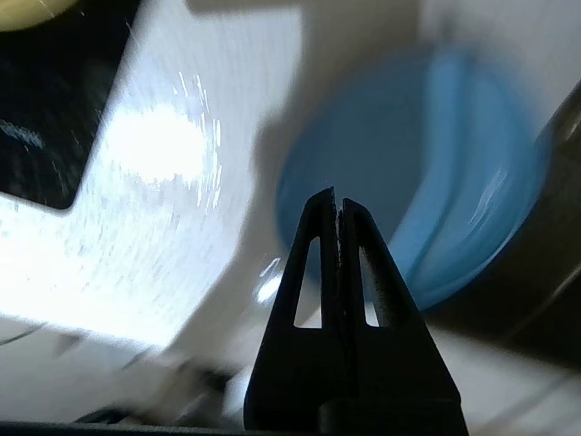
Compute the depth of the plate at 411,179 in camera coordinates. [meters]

~0.320 meters

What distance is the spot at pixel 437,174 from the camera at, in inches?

~12.7 inches

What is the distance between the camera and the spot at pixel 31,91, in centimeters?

~23.7 centimeters

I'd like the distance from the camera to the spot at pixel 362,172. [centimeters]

~31.0 centimeters

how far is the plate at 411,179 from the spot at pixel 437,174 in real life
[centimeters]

~2.2 centimeters

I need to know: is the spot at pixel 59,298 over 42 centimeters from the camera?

no

